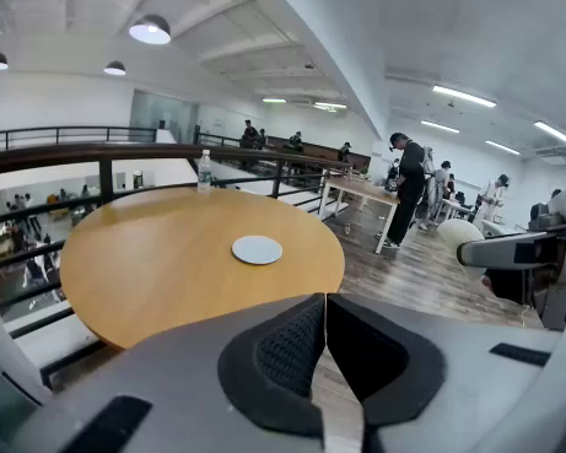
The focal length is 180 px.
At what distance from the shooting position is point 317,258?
2.044ft

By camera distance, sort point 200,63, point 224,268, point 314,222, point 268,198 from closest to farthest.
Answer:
point 224,268 → point 314,222 → point 268,198 → point 200,63

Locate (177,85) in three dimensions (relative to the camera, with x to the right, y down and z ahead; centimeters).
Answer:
(-352.6, -418.4, 462.3)

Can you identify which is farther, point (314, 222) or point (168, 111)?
point (168, 111)

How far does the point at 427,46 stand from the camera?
1.747m

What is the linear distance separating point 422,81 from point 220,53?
19.257 ft

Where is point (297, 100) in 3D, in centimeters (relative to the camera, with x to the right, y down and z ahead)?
(35.6, -443.2, 563.3)

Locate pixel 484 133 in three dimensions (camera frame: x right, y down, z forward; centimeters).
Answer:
(631.5, -287.9, 324.9)

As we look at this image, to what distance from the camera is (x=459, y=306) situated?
1.321 metres

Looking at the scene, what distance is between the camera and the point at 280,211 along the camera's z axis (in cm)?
95.8

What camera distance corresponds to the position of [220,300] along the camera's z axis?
41.9 cm

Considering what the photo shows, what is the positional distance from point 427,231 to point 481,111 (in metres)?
4.013

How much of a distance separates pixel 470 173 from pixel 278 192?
6.373 m

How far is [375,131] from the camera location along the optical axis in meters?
4.475

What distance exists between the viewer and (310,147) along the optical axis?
581.9 cm

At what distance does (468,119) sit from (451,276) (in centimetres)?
559.2

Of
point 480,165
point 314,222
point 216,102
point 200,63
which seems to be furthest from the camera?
point 216,102

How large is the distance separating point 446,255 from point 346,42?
3618mm

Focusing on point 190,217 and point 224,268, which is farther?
point 190,217

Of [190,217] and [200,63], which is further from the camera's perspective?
[200,63]

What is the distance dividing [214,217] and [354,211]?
358.9 cm

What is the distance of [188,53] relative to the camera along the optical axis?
4272 millimetres

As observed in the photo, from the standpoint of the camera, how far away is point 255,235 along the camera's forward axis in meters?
0.707
